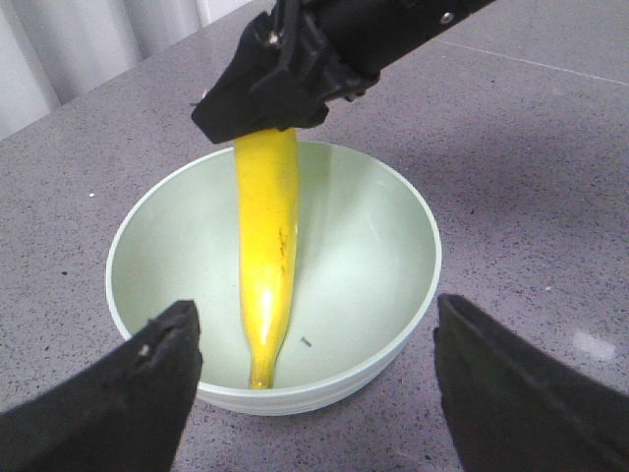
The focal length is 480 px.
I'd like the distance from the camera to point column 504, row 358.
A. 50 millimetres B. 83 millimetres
B

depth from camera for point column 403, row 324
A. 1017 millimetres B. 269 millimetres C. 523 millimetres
B

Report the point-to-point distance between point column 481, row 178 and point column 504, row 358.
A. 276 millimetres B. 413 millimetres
B

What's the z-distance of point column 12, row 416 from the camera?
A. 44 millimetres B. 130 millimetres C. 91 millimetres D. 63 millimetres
D

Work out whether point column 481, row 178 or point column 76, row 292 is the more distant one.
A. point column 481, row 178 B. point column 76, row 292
A

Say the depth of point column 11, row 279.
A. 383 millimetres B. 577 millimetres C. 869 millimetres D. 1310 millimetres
A

